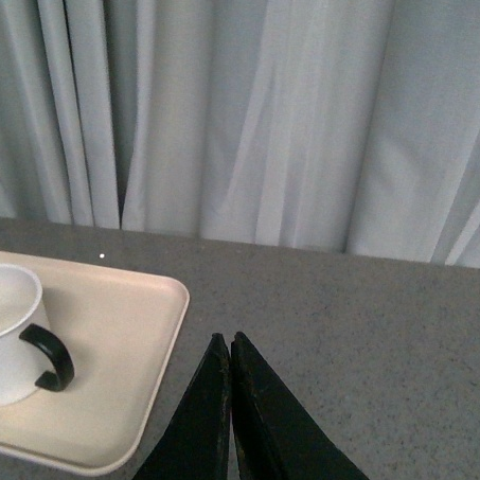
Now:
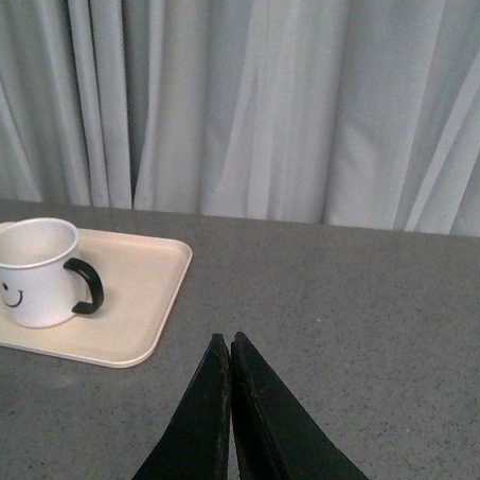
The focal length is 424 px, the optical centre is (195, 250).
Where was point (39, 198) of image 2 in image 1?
[12, 214]
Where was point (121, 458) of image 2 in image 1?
out of view
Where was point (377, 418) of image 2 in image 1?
out of view
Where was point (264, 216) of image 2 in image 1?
[276, 242]
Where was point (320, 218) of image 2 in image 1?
[342, 246]
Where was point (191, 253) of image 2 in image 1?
[188, 296]
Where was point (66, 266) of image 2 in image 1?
[22, 337]
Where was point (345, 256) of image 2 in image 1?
[375, 299]
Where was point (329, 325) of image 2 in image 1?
[361, 405]
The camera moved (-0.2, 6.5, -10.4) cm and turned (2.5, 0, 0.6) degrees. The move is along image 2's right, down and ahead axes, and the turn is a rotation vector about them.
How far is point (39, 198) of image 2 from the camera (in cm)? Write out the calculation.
Same point in image 1: (12, 214)
Lens distortion: small
Without the rotation = (12, 214) rotated by (-2.5, 0, -0.6) degrees = (12, 234)
Parallax in y = 234 - 198 = 36 px
Pixels from centre = 234 - 250 = -16 px
Depth = (focal length × move down - pixels from centre × move ahead) / parallax = (424 × 6.5 - (-16) × (-10.4)) / 36 = (2756 - 166.4) / 36 = 2589.6 / 36 = 71.9 cm
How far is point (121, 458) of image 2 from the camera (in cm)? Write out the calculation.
Same point in image 1: out of view, so can't triangulate
Depth ≈ 32.8 cm
